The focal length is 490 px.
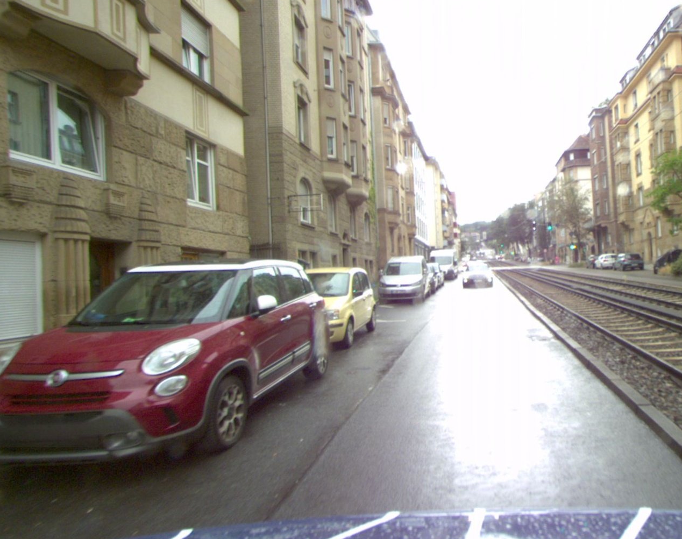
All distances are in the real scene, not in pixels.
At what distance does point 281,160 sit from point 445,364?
41.7 feet

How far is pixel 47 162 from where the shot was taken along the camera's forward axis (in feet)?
31.8

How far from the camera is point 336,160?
23059mm

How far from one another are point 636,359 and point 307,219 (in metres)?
16.4

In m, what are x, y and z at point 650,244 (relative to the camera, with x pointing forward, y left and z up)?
(39.97, -28.77, 2.34)

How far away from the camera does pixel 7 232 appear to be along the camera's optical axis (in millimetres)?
8770

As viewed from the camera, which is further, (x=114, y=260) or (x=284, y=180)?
(x=284, y=180)

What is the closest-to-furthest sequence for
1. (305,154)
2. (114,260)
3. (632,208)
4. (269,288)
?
(269,288) → (114,260) → (305,154) → (632,208)

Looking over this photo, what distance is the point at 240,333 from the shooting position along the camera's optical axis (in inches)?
204

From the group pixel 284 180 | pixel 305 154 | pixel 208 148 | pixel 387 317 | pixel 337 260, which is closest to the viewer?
pixel 208 148

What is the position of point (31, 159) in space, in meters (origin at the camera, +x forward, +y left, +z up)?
(9.92, 4.83, 1.84)

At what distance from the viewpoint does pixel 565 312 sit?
12.5 meters

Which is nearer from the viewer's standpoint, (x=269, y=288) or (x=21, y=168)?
(x=269, y=288)

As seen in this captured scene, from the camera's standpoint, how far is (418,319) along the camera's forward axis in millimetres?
14226

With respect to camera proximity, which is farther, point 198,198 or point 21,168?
point 198,198

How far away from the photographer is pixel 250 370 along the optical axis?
204 inches

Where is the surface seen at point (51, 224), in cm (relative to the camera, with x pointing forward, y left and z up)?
(943, 432, 72)

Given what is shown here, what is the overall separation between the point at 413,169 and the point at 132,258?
4056cm

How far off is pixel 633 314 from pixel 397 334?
19.7 feet

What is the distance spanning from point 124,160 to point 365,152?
731 inches

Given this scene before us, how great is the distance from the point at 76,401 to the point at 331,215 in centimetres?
2083

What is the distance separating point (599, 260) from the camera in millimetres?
42010

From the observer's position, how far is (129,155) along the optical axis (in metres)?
11.2
